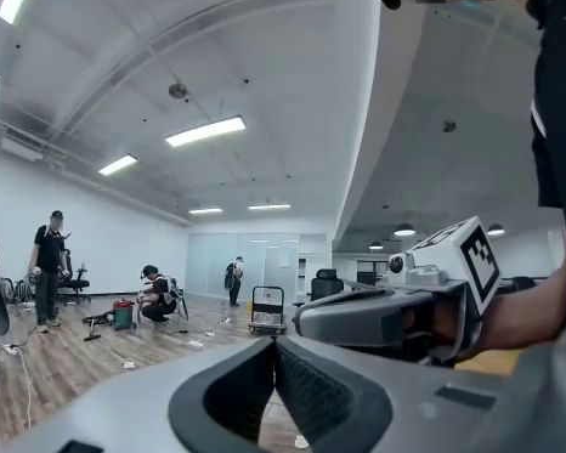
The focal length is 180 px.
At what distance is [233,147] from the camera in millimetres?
3748

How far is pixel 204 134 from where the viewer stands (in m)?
2.232

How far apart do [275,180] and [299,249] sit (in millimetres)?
2259

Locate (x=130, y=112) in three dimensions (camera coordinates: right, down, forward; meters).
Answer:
(-2.627, -2.116, 2.375)

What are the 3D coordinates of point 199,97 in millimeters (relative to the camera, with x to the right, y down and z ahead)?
(-1274, -2090, 2460)

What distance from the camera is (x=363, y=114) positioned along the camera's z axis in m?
1.309

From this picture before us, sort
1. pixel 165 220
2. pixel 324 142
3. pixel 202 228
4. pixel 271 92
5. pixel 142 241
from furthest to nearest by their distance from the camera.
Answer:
pixel 202 228
pixel 165 220
pixel 142 241
pixel 324 142
pixel 271 92

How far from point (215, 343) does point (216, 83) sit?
12.444ft

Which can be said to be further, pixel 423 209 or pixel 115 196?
pixel 423 209

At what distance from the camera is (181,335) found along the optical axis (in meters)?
2.237

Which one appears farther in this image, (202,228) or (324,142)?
(202,228)

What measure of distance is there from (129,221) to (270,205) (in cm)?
417.5

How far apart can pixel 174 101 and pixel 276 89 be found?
1.647 m

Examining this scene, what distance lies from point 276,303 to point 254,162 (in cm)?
321.2

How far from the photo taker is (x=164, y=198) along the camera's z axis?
5.186 metres

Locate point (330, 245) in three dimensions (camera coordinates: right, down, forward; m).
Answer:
(1.514, 0.597, 5.670)

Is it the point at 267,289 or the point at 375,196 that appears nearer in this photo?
the point at 267,289

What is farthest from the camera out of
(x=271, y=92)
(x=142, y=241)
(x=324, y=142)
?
(x=142, y=241)

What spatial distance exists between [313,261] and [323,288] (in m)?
3.048

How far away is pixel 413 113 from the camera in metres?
2.325

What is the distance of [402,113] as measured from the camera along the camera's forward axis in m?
2.379

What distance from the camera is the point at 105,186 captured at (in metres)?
3.294

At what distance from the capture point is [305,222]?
5.865 metres
